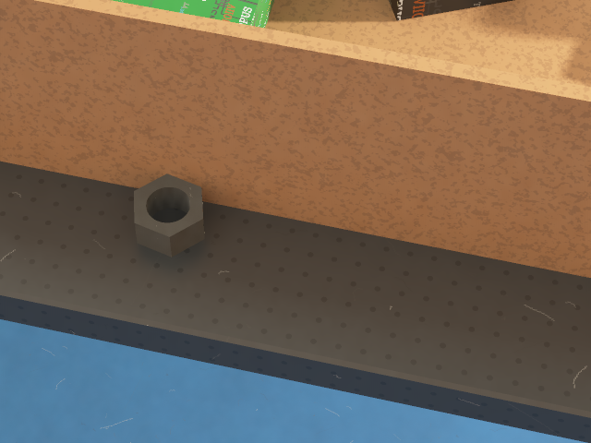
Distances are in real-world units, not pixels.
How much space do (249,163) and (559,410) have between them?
17.8 cm

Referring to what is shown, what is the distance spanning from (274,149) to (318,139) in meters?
0.023

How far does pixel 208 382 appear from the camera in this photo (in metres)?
1.417

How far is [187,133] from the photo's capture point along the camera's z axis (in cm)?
59.1

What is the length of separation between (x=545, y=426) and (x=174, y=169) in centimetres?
20.9

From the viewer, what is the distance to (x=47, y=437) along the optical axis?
1.376 metres

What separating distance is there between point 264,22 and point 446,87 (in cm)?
18.0

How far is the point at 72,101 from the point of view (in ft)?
1.940

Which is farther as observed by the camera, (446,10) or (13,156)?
(446,10)

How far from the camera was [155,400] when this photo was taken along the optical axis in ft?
4.605

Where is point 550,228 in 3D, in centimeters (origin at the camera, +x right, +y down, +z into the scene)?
(11.6, 0.3, 58.6)

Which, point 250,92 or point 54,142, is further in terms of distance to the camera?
point 54,142

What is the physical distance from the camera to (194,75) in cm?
55.7

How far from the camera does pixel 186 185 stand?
2.021ft

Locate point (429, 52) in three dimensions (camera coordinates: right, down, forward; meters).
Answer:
(0.071, -0.090, 0.688)

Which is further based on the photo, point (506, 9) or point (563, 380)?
point (506, 9)

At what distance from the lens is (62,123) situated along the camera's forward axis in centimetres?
60.7
